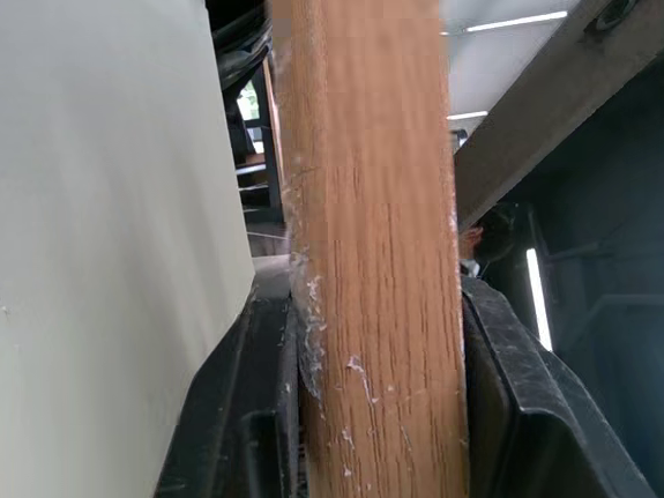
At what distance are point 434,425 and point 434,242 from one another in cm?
2.7

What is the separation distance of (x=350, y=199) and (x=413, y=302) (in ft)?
0.057

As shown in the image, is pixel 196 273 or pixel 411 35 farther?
pixel 196 273

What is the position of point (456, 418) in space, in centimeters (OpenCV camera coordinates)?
(1.8, 2.5, 6.6)

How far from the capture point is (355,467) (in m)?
0.067

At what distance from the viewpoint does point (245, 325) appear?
0.074m

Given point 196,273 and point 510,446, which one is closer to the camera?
point 510,446

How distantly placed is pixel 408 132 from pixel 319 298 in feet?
0.090

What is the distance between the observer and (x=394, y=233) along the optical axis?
0.217 ft

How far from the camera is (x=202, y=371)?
66 millimetres

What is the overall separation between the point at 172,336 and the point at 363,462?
0.198 metres

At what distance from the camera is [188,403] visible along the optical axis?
2.44 inches

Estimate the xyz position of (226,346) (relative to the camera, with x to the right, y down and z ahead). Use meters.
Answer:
(-0.016, 0.015, 0.070)

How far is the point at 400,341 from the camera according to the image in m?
0.066

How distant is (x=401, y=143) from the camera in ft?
0.218

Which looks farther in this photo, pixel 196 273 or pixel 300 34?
pixel 196 273

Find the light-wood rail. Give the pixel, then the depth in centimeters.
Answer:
(374, 272), 6.6 centimeters

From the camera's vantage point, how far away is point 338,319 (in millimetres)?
66
